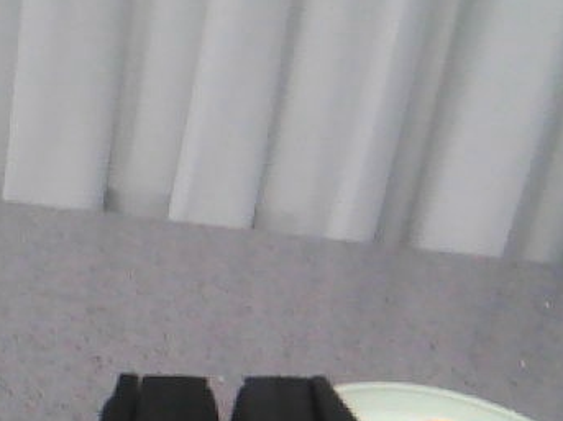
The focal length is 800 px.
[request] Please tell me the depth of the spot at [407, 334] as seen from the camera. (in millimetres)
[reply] 595 mm.
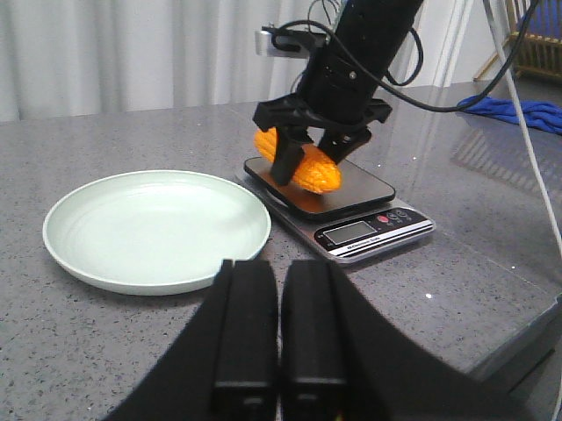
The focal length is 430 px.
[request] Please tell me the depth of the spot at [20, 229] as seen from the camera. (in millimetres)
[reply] 403 mm.
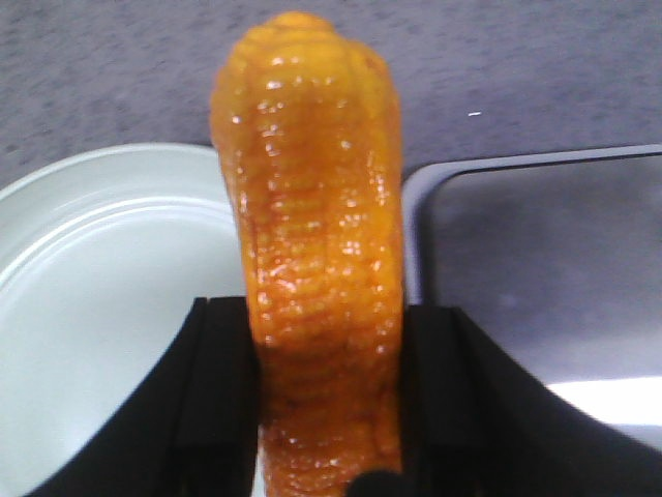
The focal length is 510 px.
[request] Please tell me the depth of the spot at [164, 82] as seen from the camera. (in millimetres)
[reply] 243 mm.
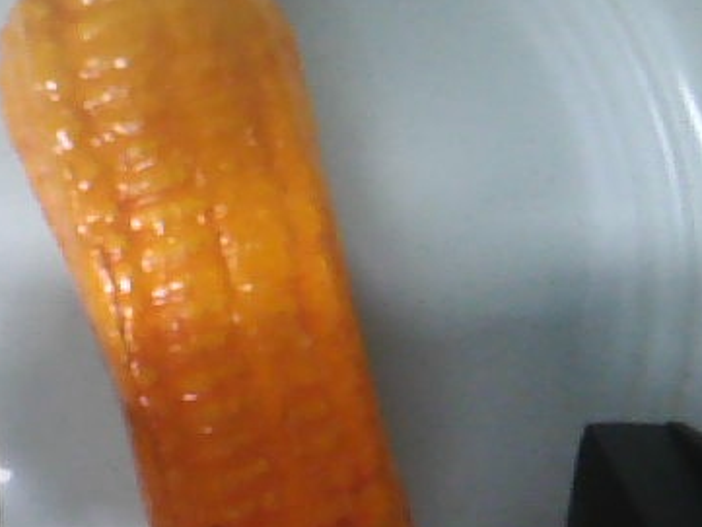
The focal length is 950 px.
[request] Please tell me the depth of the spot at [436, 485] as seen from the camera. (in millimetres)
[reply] 161 mm.
